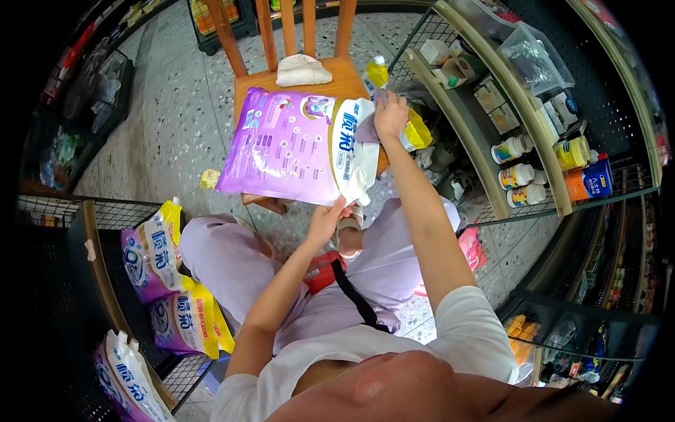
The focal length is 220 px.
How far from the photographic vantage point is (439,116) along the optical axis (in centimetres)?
69.9

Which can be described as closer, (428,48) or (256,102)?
(256,102)

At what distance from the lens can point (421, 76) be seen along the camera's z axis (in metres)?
0.53

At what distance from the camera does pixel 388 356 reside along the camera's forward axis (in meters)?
0.08

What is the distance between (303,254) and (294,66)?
475 mm

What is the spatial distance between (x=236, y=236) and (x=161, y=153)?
894 mm

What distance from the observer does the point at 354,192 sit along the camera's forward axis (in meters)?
0.47

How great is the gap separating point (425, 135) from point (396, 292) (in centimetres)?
42.7

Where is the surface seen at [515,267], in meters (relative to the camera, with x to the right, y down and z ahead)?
(1.054, 0.334, 1.023)

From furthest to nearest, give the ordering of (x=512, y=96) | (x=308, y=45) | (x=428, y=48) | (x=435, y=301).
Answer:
(x=428, y=48) > (x=308, y=45) > (x=512, y=96) > (x=435, y=301)

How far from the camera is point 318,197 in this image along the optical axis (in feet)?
1.50

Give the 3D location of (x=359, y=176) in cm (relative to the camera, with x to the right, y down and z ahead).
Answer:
(2.6, -8.2, 47.0)

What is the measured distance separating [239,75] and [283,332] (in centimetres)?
68.0

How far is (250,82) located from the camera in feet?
1.49

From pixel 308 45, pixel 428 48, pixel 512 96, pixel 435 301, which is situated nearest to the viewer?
pixel 435 301

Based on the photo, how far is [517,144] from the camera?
0.43 meters

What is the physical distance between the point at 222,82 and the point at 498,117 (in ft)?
4.13

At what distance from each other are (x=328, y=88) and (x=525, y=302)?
1.52 metres

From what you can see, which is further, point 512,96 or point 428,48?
point 428,48

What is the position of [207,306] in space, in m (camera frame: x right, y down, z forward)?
(-0.481, 0.316, 0.579)

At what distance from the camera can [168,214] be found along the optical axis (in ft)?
1.92

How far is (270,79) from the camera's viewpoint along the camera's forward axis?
46.5cm

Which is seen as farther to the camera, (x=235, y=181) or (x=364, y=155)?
(x=364, y=155)
